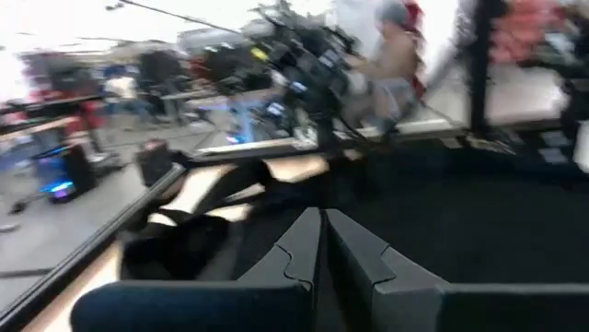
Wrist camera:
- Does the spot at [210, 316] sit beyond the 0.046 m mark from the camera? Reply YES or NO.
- NO
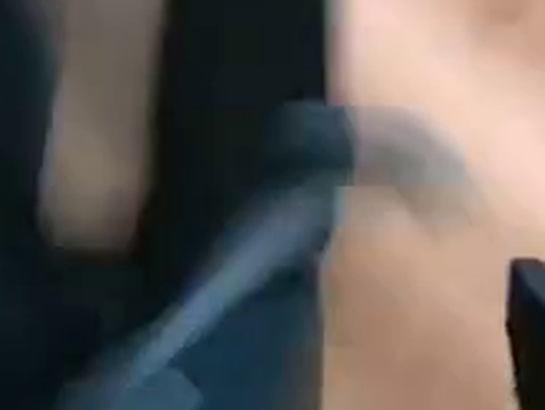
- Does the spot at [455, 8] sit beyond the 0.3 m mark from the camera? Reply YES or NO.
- NO
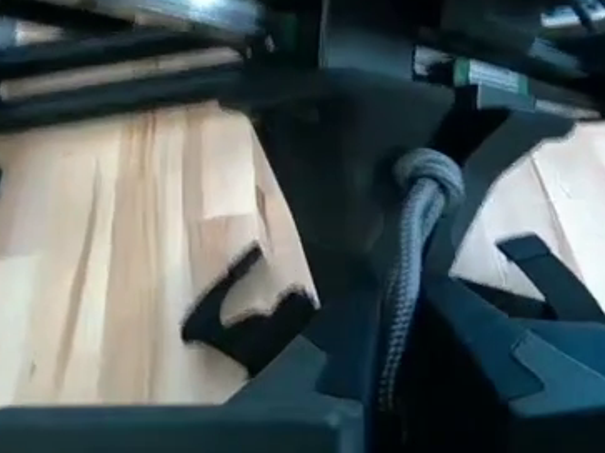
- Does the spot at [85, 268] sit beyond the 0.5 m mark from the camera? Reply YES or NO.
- NO
